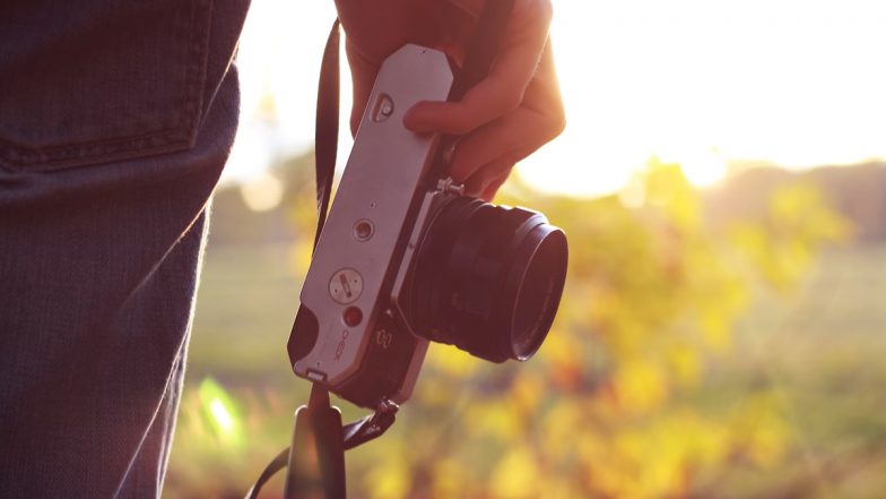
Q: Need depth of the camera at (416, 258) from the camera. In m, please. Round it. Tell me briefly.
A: The depth of the camera at (416, 258) is 0.54 meters.
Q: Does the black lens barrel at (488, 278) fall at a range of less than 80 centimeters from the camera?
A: yep
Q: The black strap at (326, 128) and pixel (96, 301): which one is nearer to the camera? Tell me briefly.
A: The nearer to the camera, of the black strap at (326, 128) and pixel (96, 301), is pixel (96, 301).
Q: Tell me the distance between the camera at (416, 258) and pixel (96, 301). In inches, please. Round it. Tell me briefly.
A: Between the camera at (416, 258) and pixel (96, 301), the distance is 6 inches.
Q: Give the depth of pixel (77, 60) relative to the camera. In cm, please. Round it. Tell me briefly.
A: The camera is separated from pixel (77, 60) by 44 centimeters.
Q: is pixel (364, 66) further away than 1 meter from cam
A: nope
